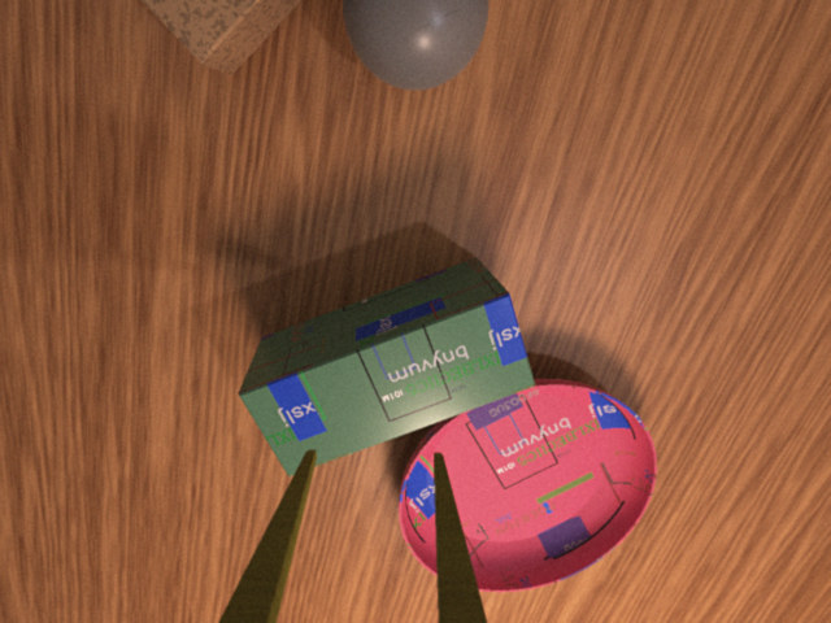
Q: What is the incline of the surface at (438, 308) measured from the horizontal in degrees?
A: about 90 degrees
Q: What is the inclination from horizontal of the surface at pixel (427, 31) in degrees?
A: about 23 degrees
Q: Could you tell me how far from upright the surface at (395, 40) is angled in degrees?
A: about 53 degrees
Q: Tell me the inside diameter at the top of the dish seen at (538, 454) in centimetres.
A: about 13.7 cm
